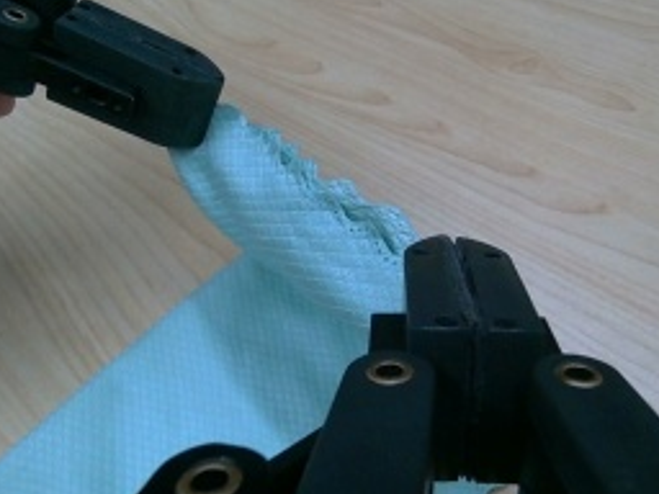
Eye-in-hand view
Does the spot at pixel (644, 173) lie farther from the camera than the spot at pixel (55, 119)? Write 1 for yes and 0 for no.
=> 0
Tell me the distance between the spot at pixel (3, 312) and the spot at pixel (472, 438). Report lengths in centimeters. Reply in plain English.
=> Roughly 22.6 cm.
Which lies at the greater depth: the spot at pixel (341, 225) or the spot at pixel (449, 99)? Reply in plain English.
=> It's the spot at pixel (449, 99).
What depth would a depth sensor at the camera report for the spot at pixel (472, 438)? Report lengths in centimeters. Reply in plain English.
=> 7.7 cm or so.
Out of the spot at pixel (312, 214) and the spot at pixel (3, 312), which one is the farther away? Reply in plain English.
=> The spot at pixel (3, 312) is farther.
